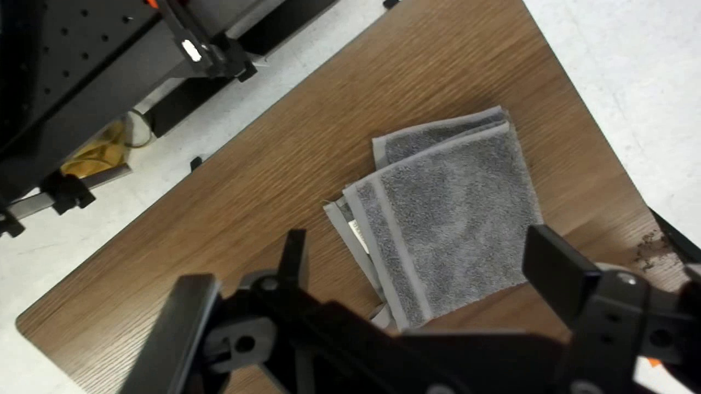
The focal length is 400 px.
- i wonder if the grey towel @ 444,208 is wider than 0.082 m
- yes
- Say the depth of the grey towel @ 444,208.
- Estimated at 15.9 in.
